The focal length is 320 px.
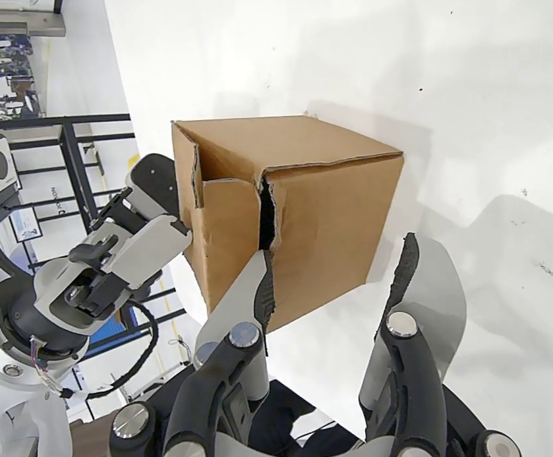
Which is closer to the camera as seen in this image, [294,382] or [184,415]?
[184,415]

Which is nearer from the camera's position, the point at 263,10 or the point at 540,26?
the point at 540,26

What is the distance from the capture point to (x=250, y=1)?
227mm

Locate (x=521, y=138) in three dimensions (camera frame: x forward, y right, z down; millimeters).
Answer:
(109, 90, -34)

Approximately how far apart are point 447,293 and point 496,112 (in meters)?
0.080

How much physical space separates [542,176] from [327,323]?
0.175m

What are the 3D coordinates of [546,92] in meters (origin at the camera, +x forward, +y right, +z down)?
(0.099, 0.093, -0.048)

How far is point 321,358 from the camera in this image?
0.251 metres

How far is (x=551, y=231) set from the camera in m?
0.105

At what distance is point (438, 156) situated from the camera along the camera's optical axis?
0.138 m

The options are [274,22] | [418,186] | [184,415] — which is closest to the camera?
[184,415]

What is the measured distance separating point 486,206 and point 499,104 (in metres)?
0.040

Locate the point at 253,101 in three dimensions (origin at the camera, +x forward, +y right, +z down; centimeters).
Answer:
(25.1, -2.0, -9.5)

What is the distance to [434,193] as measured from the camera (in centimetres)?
14.3

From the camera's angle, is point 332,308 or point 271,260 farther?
point 332,308

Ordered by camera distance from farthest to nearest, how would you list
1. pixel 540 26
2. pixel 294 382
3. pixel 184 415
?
pixel 294 382 > pixel 540 26 > pixel 184 415

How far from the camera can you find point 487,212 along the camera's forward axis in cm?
12.4

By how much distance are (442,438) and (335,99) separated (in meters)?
0.172

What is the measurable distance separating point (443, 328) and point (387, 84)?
12.2cm

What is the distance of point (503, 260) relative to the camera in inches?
4.78

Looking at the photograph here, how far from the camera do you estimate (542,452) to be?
0.119m

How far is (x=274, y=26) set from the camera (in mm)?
212
